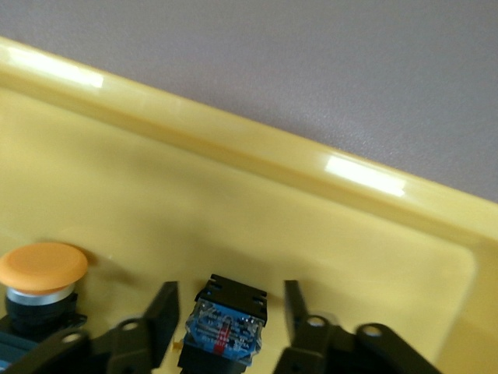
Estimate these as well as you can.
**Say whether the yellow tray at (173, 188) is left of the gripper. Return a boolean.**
True

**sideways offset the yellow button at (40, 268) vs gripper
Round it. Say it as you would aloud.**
Nine centimetres left

